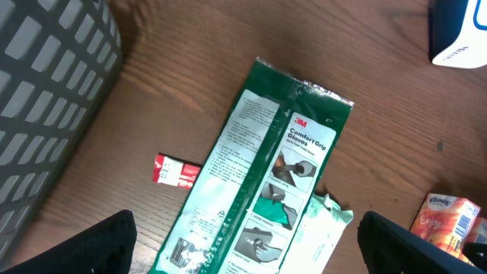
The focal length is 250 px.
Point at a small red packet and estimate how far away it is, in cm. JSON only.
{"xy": [176, 172], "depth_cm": 30.4}
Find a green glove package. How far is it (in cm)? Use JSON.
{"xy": [232, 233], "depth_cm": 28.4}
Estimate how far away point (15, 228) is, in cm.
24.3
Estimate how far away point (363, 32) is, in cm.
36.6
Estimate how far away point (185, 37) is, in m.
0.331
